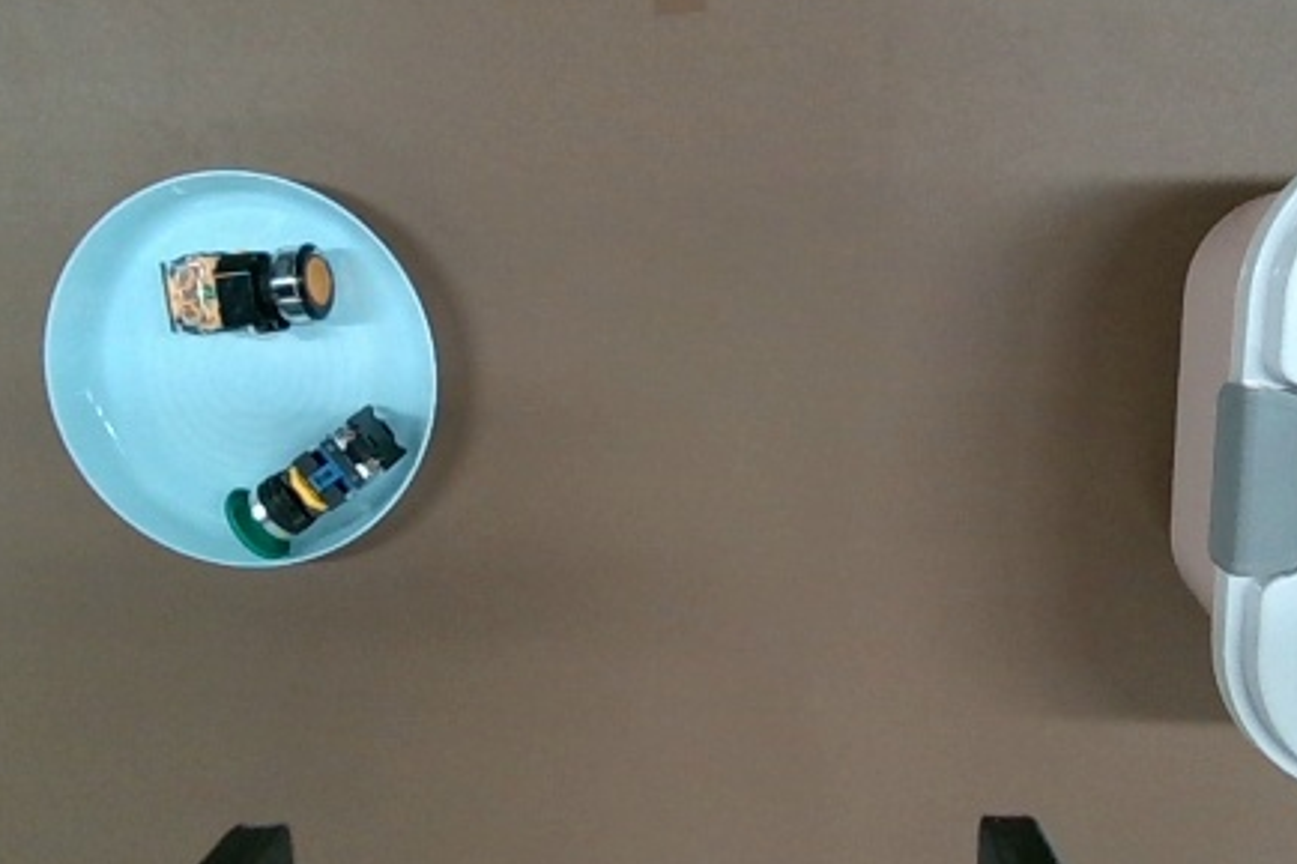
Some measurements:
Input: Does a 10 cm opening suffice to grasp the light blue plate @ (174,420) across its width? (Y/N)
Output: N
